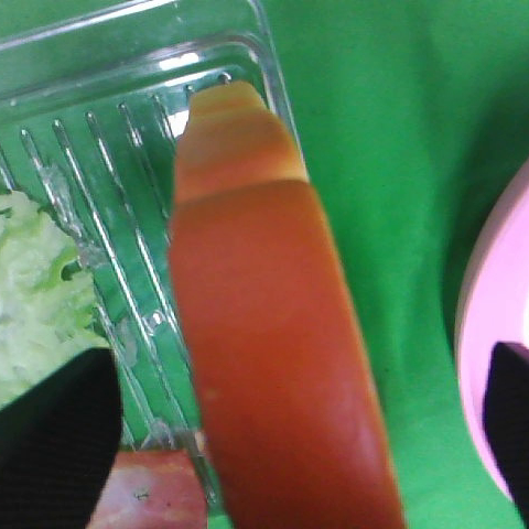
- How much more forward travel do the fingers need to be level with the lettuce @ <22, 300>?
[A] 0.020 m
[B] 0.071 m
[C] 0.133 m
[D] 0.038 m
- [B] 0.071 m
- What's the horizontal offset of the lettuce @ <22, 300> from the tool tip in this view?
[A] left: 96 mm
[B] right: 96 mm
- [A] left: 96 mm
